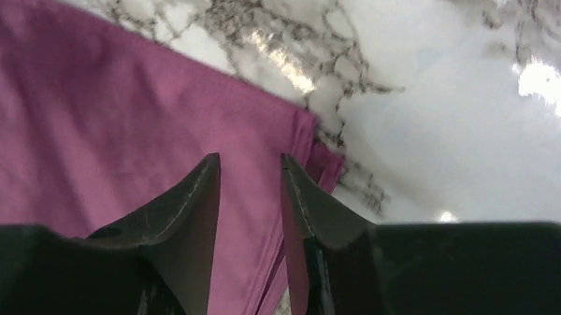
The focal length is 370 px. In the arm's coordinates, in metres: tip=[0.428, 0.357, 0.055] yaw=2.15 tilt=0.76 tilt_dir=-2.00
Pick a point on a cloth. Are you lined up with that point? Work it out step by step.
Cloth: pixel (96, 117)
Spot straight below the gripper: (275, 143)
Offset right in the picture: about -0.120 m
Offset up in the picture: about 0.000 m
Picture right, in the arm's axes = (cos(yaw), sin(yaw)) = (cos(2.15), sin(2.15)) = (-0.547, 0.837)
Picture up, in the arm's axes = (-sin(yaw), cos(yaw)) = (-0.837, -0.547)
Move = offset right * picture right + offset up * picture up = -0.120 * (-0.547, 0.837) + 0.000 * (-0.837, -0.547) = (0.066, -0.100) m
New position = tip + move = (0.428, 0.357) + (0.066, -0.100) = (0.494, 0.257) m
Length of the move = sqrt(0.066^2 + (-0.100)^2) = 0.120 m
Lined up (within 0.02 m)? 0.120 >= 0.02, so no
